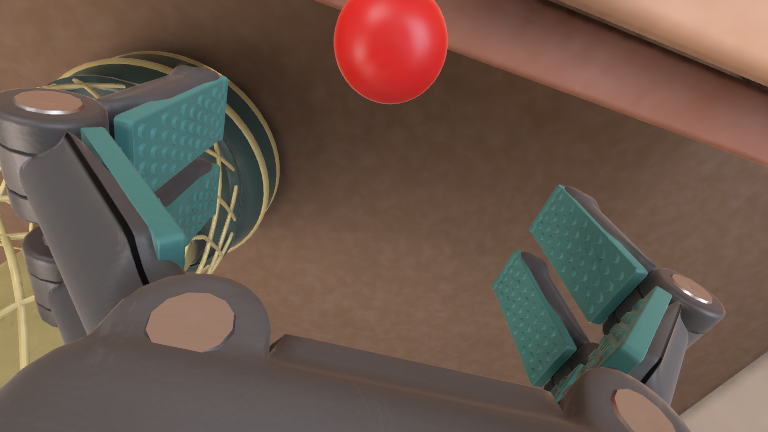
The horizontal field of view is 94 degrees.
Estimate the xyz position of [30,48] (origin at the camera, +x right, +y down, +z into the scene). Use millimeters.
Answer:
(-906, -429, 917)

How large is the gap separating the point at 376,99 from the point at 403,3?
0.132 feet

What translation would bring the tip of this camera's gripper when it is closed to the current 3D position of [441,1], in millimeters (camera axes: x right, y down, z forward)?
(40, -139, 114)

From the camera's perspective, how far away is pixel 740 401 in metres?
1.57

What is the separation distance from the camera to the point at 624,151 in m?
1.06

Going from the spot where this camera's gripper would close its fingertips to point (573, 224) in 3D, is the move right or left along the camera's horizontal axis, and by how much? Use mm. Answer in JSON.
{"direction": "right", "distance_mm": 60}

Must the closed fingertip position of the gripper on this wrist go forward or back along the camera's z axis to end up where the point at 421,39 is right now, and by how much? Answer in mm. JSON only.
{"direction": "forward", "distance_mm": 19}

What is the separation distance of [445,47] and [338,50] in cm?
4.7

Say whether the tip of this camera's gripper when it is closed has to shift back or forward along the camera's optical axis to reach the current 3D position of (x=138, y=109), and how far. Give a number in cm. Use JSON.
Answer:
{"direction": "back", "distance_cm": 5.6}

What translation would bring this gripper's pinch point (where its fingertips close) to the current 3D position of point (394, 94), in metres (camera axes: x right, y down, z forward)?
(0.006, -0.049, 0.034)

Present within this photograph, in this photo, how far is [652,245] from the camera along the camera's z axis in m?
1.24

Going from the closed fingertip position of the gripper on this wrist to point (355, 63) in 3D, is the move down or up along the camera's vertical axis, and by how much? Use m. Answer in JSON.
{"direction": "up", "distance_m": 0.059}

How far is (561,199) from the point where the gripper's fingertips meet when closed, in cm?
6.1

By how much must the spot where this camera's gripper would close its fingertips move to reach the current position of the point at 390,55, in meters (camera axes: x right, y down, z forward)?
(0.003, -0.061, 0.021)

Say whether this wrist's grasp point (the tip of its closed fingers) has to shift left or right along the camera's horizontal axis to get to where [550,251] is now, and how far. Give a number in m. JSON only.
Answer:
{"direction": "right", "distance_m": 0.056}

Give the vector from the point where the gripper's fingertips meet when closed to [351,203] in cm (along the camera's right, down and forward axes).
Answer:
(-10.4, -3.4, 102.6)

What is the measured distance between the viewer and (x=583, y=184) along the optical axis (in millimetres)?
1116

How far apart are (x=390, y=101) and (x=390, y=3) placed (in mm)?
40

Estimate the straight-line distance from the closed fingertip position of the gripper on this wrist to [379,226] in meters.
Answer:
1.07

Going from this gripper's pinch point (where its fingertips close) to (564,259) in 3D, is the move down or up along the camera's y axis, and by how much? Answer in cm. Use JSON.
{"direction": "down", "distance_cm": 2.0}
